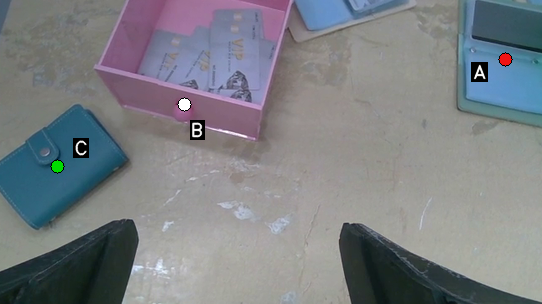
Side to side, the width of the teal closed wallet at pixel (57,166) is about eight centimetres.
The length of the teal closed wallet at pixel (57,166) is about eleven centimetres.
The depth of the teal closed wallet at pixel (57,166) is thirty-four centimetres.
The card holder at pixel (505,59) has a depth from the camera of forty-one centimetres.
